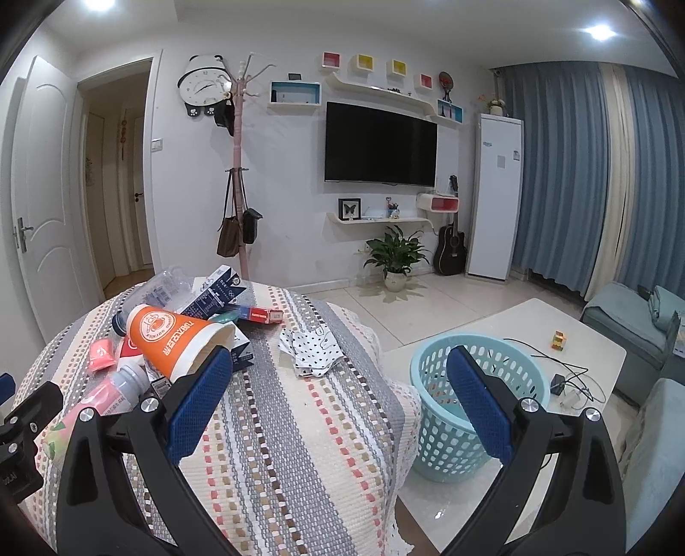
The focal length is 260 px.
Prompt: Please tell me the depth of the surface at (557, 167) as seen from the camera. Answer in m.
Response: Looks like 1.78 m.

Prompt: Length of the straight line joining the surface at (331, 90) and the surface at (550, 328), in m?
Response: They're about 2.09 m apart.

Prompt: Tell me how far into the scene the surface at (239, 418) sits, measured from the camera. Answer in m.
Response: Estimated at 0.22 m.

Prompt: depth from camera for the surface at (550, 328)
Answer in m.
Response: It's 0.92 m away.

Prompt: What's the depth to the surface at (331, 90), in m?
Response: Roughly 1.64 m from the viewpoint.

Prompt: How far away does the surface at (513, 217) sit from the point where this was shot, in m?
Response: 2.14 m, roughly.

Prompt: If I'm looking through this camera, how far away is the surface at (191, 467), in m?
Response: Estimated at 0.16 m.

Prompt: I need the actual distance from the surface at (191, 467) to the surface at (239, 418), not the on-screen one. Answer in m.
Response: It comes to 0.08 m.

